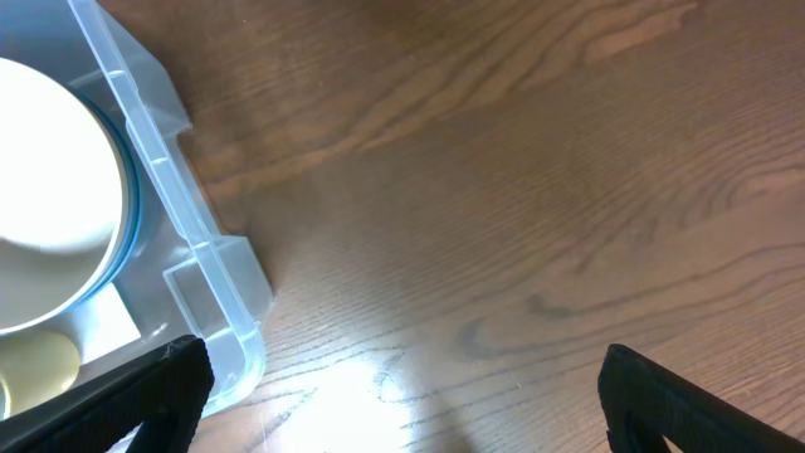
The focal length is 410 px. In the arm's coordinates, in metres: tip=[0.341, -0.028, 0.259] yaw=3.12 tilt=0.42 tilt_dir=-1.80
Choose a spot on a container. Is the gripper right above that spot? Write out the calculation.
Container: pixel (191, 283)
Where the gripper would land: (372, 260)
Offset right in the picture ~ -0.153 m
Offset up in the picture ~ -0.018 m
Picture right, in the arm's axes = (cos(yaw), sin(yaw)) = (cos(3.12), sin(3.12)) = (-1.000, 0.022)
Picture up, in the arm's axes = (-sin(yaw), cos(yaw)) = (-0.022, -1.000)
Move = offset right * picture right + offset up * picture up = -0.153 * (-1.000, 0.022) + (-0.018) * (-0.022, -1.000) = (0.153, 0.015) m
New position = tip + move = (0.341, -0.028) + (0.153, 0.015) = (0.494, -0.013) m
Length of the move = sqrt(0.153**2 + 0.015**2) = 0.154 m
Lined up (within 0.02 m)? 0.154 >= 0.02, so no
